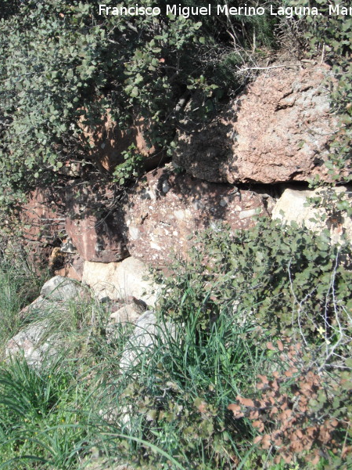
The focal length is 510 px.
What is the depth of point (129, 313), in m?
3.977
